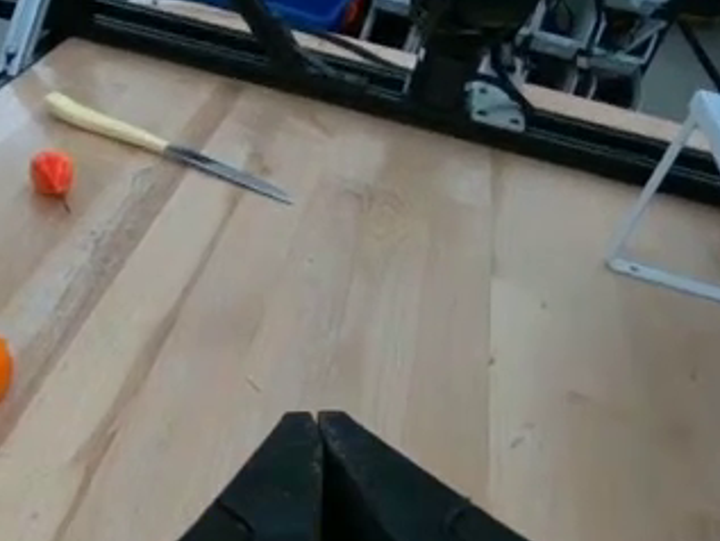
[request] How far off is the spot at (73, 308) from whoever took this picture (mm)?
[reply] about 406 mm
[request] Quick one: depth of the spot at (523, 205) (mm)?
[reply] about 635 mm
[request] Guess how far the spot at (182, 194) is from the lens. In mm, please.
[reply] about 526 mm
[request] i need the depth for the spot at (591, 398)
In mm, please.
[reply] about 460 mm
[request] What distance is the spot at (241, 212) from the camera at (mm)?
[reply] about 526 mm
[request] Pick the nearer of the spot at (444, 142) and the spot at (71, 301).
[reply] the spot at (71, 301)
